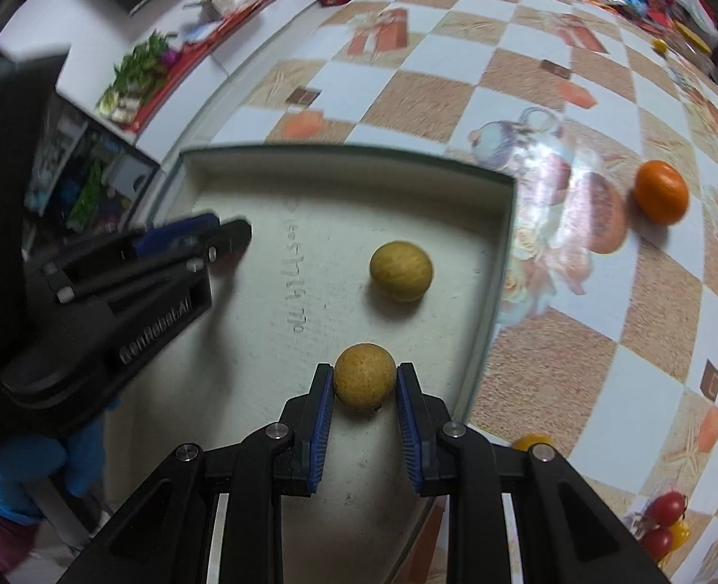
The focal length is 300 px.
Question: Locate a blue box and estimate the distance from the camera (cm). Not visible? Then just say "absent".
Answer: absent

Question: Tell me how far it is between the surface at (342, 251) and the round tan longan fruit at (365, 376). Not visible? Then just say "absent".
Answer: 6.9 centimeters.

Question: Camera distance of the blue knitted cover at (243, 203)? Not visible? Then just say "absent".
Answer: absent

